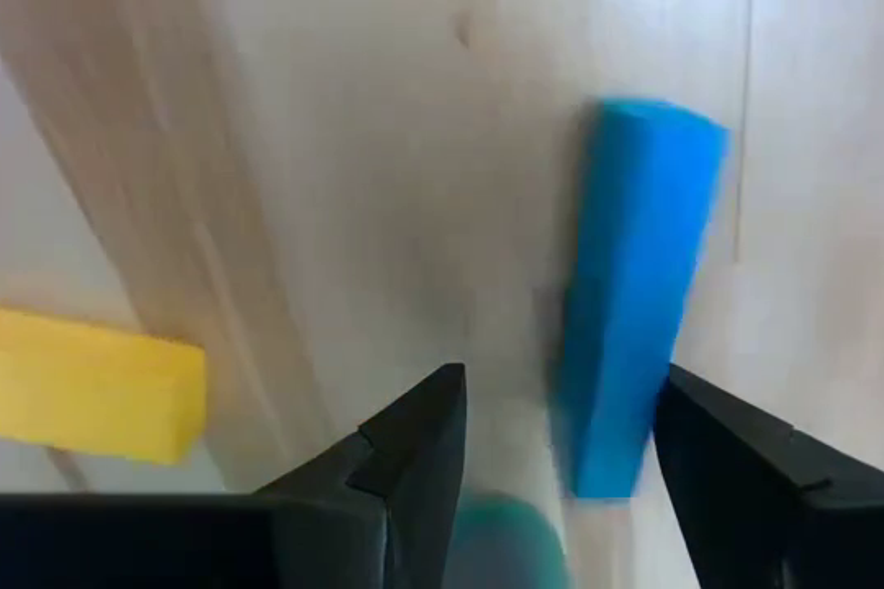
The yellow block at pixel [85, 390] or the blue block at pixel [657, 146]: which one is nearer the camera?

The blue block.

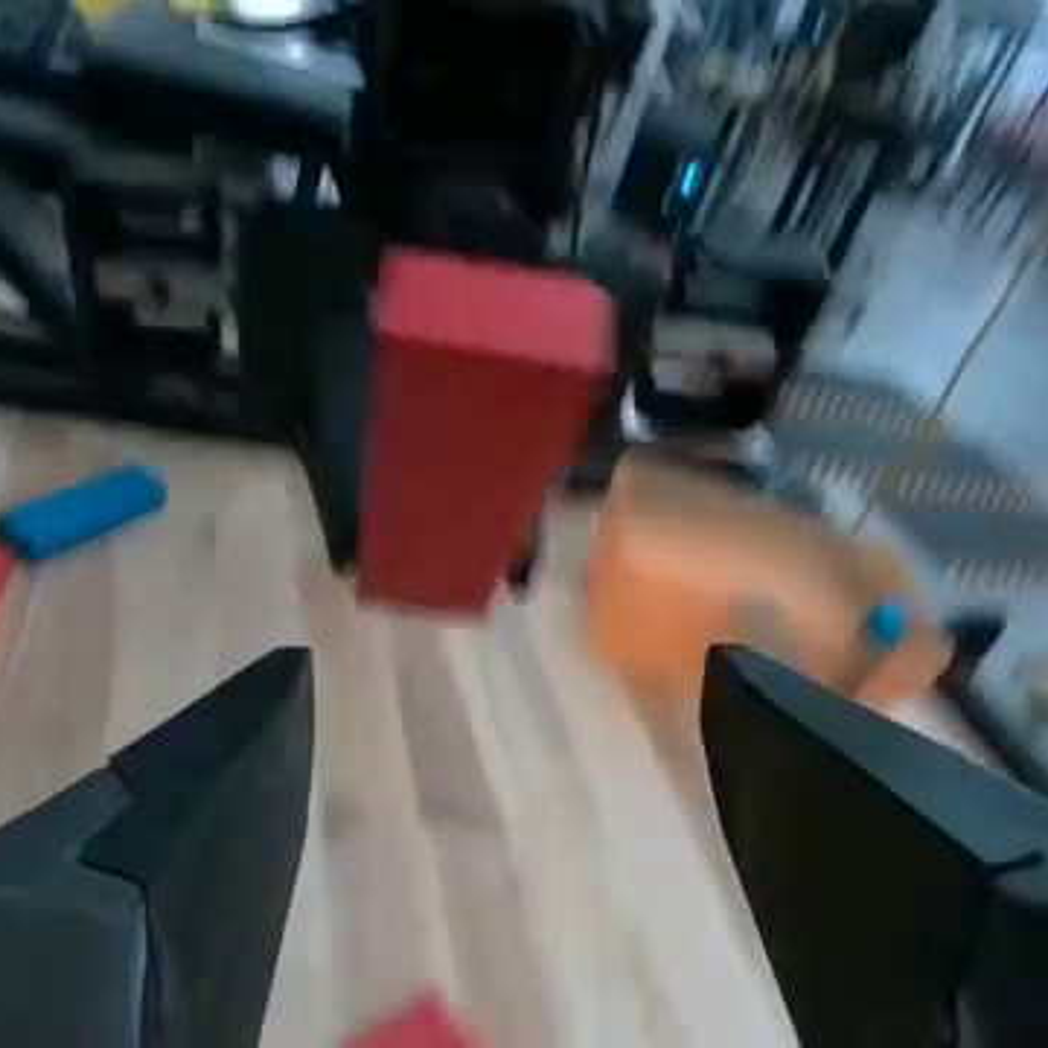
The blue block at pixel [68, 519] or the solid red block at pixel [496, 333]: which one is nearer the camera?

The solid red block.

